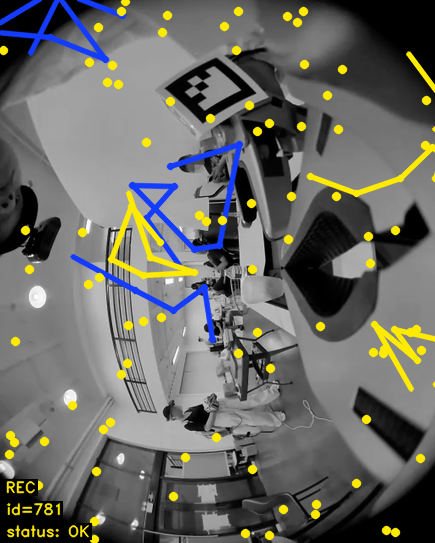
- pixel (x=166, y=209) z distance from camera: 2.41 m
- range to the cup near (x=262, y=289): 0.32 m
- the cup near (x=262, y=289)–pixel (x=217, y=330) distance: 3.44 m
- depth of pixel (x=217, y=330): 3.38 m
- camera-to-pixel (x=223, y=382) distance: 4.90 m
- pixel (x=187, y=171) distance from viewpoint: 1.14 m
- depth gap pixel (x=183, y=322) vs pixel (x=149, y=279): 3.07 m
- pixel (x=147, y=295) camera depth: 2.92 m
